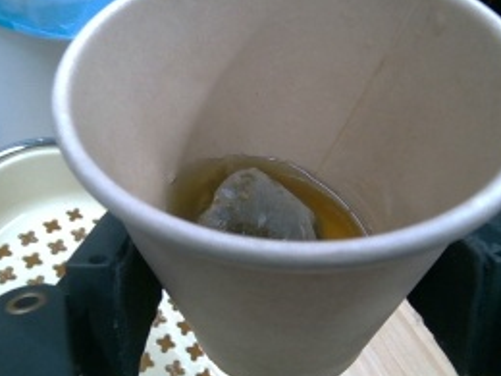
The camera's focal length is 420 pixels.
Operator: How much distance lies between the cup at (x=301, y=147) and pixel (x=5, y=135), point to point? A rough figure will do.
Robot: 24 centimeters
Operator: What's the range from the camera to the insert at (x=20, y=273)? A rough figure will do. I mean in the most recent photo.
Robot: 17 centimeters
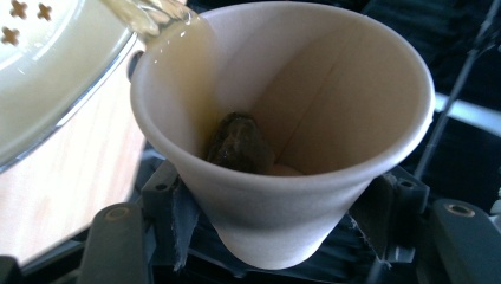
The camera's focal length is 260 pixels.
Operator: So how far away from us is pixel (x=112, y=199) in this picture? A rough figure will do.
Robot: 44 centimeters
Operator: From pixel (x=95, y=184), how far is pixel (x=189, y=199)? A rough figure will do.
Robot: 36 centimeters
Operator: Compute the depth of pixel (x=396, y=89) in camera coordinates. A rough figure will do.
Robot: 7 centimeters
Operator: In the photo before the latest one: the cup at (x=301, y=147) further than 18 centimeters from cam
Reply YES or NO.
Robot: NO
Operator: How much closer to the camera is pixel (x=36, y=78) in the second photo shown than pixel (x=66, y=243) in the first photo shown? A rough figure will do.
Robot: 7 centimeters
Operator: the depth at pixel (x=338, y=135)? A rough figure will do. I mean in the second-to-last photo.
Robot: 11 centimeters
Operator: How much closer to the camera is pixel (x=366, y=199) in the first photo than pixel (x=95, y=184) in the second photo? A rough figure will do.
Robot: 26 centimeters
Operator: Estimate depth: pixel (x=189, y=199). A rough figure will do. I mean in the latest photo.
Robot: 8 centimeters
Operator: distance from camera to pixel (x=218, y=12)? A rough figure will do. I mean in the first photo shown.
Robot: 9 centimeters
